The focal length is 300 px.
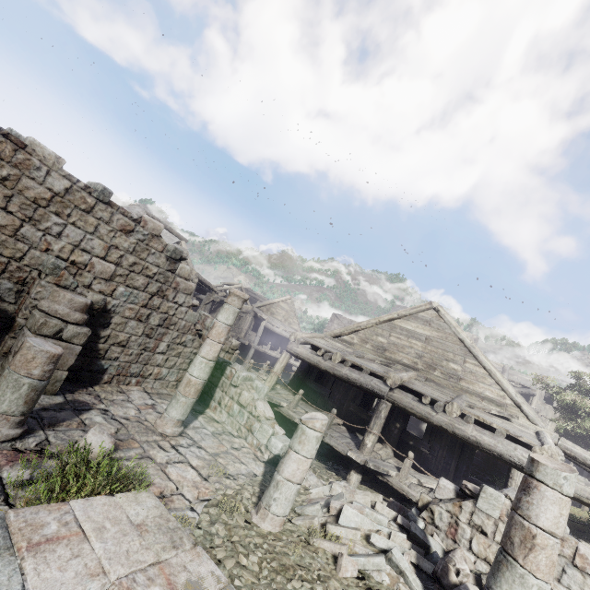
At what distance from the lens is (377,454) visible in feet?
31.7

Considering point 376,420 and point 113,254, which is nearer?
point 113,254

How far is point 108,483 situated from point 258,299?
4910cm

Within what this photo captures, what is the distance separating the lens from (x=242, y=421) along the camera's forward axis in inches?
370

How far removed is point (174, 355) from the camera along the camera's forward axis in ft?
32.8

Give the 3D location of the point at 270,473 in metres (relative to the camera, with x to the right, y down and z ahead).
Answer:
(-0.65, 4.77, 7.89)

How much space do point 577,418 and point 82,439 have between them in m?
22.2

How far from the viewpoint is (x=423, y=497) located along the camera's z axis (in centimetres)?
685

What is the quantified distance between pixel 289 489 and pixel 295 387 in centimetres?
827

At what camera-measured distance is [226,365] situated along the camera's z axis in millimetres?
10539

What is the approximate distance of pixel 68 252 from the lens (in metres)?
6.89

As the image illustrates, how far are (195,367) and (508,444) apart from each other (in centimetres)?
854

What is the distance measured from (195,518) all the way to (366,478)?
7.21m

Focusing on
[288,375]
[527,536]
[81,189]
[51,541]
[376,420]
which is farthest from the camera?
[288,375]

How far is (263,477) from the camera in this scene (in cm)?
746

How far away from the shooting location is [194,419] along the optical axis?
8.88 m

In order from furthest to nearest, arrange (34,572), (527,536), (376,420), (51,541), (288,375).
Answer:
(288,375)
(376,420)
(527,536)
(51,541)
(34,572)

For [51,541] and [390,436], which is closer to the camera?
[51,541]

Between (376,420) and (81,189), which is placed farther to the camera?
(376,420)

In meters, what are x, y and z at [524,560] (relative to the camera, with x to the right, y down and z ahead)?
(2.81, 3.26, 3.62)

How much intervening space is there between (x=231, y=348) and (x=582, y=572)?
33.4 ft

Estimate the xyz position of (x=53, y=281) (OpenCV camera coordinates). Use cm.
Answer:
(-534, -30, 653)

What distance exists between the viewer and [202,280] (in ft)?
77.3
